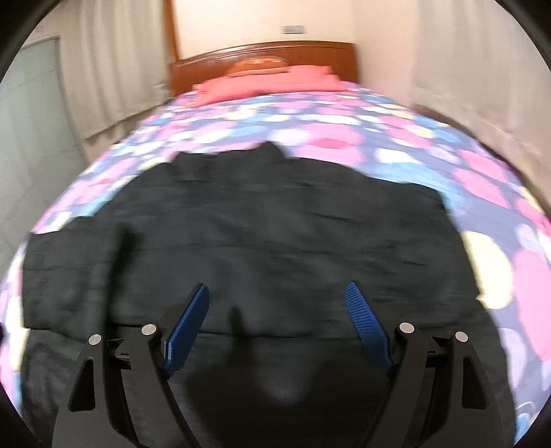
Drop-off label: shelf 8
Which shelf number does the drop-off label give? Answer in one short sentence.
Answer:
The label gives shelf 8.
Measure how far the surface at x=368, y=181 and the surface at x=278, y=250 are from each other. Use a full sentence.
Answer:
The Euclidean distance from the surface at x=368, y=181 to the surface at x=278, y=250 measures 13.6 centimeters.
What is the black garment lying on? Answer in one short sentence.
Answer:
The black garment is lying on the bed.
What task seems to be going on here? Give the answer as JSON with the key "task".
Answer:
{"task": "folding or spreading out a black garment on a bed"}
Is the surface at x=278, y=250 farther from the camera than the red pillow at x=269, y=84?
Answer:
No.
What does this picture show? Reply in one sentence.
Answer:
A gripper with two blue-tipped fingers is held over a black garment laid out on a bed with a colorful polka-dot cover.
